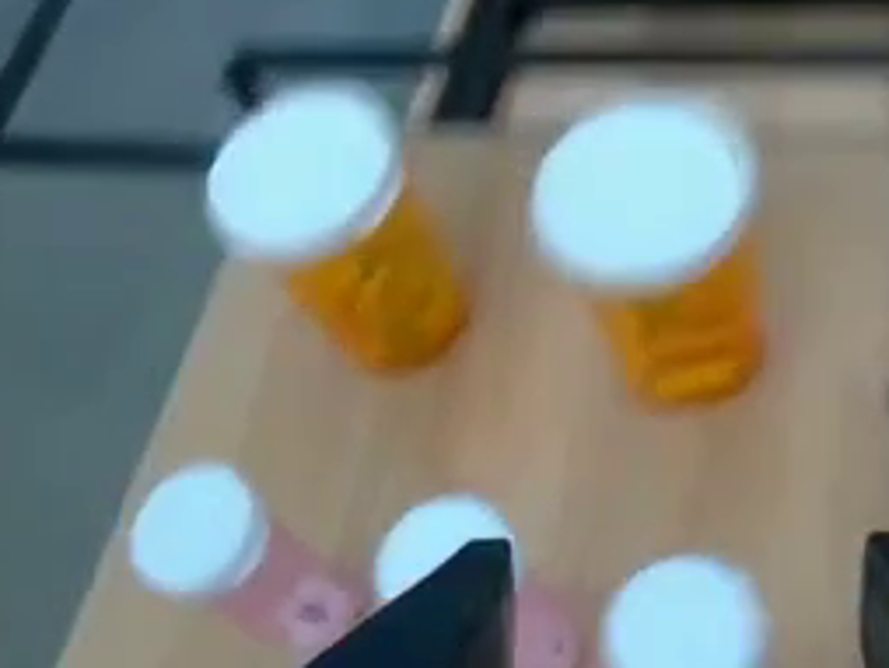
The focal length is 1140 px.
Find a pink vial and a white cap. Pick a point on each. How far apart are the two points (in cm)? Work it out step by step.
Pink vial: at (215, 557), depth ≈ 22.1 cm
White cap: at (645, 190), depth ≈ 23.1 cm
Offset in the image plane ≈ 11.2 cm
Depth offset = 23.1 - 22.1 = 1.0 cm
Straight-line distance = sqrt(offset in the image plane^2 + depth offset^2) = sqrt(11.2^2 + 1.0^2) = 11.2 cm
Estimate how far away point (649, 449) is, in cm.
27.6
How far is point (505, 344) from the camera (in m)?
0.30
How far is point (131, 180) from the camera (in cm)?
175.4
